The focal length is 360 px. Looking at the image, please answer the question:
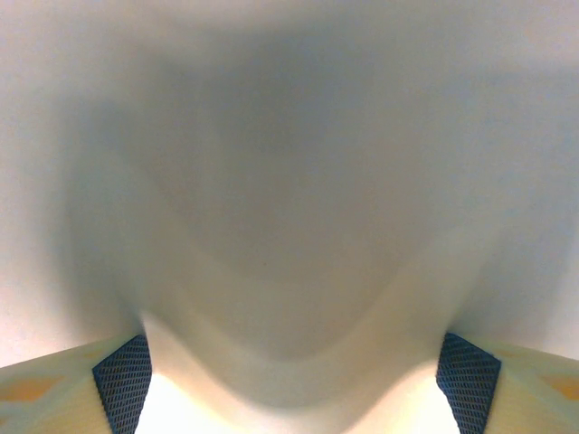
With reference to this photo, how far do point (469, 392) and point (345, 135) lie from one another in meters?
0.064

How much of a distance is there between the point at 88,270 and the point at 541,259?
0.109m

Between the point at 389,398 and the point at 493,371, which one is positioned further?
the point at 389,398

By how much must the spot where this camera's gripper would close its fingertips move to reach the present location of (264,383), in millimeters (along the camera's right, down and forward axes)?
(-8, 10, 2)

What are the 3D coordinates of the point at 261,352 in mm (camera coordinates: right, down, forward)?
(-8, 34, 92)

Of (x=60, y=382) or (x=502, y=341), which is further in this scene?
(x=502, y=341)

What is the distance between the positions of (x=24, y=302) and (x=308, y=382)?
76 millimetres

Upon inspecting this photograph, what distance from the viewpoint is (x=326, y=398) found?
3.80 inches

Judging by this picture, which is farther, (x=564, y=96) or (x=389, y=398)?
(x=389, y=398)

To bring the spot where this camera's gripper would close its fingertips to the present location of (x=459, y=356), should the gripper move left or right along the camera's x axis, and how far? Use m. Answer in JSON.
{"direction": "right", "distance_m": 0.039}

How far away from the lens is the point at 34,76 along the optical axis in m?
0.072

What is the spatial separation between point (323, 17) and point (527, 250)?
6.9cm

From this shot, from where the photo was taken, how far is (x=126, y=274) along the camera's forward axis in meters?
0.086

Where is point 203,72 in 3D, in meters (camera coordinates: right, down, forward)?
(-0.018, -0.030, 0.071)

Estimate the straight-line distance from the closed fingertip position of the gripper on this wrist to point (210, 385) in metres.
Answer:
0.026

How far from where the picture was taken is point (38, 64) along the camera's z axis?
7.2 centimetres

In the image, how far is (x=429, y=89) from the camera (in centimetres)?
7.1

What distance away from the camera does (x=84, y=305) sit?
8.9 centimetres

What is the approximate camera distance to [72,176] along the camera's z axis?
79 millimetres

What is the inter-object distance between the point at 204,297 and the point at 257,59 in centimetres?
5.6

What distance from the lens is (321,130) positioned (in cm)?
7.4

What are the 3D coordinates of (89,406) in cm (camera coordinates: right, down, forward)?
(-3.9, 3.6, 6.7)

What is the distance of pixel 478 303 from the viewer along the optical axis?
8.6cm

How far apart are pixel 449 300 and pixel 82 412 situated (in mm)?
82

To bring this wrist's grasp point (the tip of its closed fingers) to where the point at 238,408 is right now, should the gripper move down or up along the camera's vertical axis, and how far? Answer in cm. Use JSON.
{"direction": "down", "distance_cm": 1.8}
